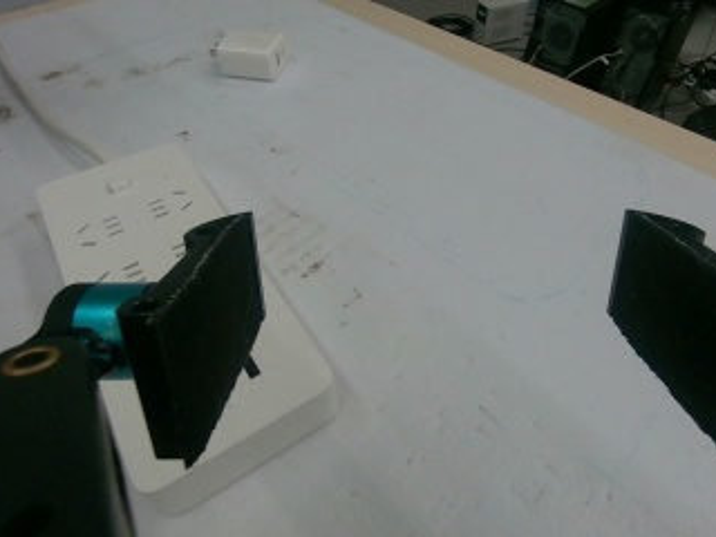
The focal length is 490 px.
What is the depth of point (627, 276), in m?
0.108
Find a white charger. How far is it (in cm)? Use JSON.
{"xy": [251, 52], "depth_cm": 41.6}
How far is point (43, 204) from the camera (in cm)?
27.8
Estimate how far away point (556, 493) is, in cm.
20.8
